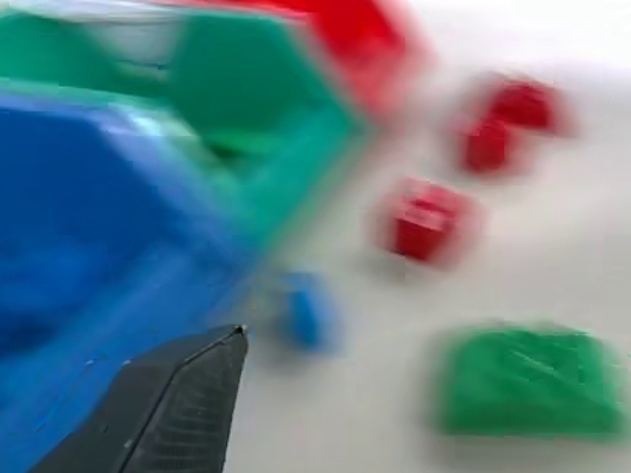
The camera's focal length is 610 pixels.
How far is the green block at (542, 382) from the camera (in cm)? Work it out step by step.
Real size ~ 6.1 cm
Opposite edges: (437, 378), (626, 386)
Size in the image = sqrt((626 - 437)**2 + (386 - 378)**2) = 189 px
Depth = focal length * real size / size in the image = 610 * 6.1 / 189 = 19.7 cm
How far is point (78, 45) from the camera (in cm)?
31.1
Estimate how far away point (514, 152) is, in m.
0.335
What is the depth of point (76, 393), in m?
0.153
